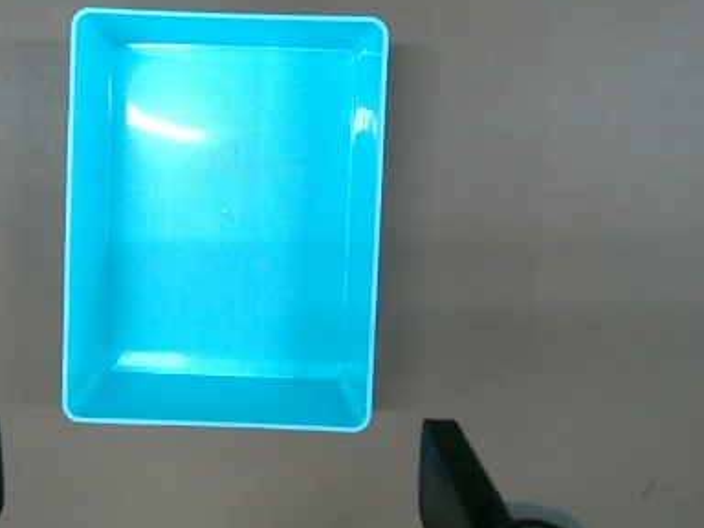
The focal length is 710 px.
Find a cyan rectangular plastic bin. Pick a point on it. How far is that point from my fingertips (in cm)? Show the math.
Where the fingertips would meet: pixel (210, 459), depth ≈ 16.4 cm
Cyan rectangular plastic bin: pixel (222, 173), depth ≈ 64.5 cm
Forward = object depth − fingertip depth = 64.5 − 16.4 = 48.1 cm
Right of the fingertips ≈ -1.9 cm
Down from the fingertips ≈ -7.9 cm
Straight-line distance = √(forward² + right² + down²) = √(48.1² + (-1.9)² + (-7.9)²) = 48.8 cm
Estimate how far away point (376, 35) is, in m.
0.554
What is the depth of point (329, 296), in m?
0.649
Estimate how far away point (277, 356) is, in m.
0.652
